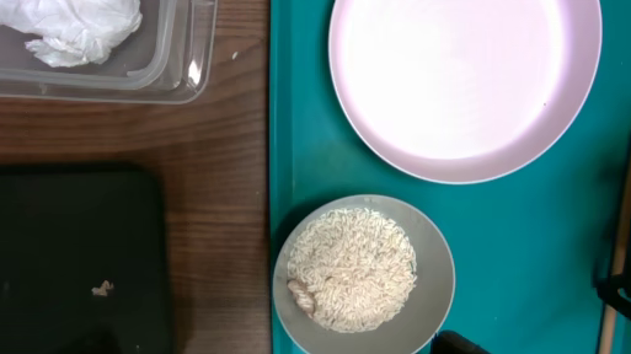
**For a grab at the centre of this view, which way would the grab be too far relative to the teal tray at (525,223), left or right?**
Left

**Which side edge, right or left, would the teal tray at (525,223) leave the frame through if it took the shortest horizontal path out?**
Right

